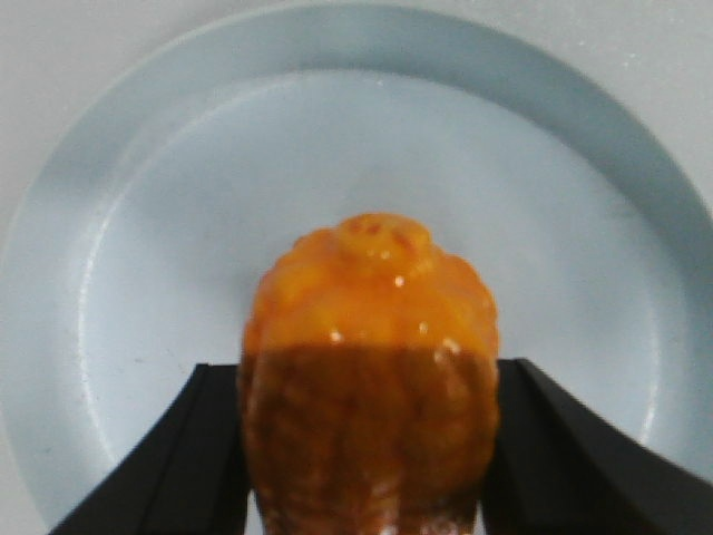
Query: What's the depth of the surface at <472, 145> in this frame, in cm?
Result: 13.6 cm.
Query: Which has more distance from the camera: the surface at <582, 422> or the surface at <450, 50>?
Result: The surface at <450, 50>.
Query: Tell me which of the surface at <673, 158> and the surface at <586, 449> sits nearer to the lens.
Result: The surface at <586, 449>.
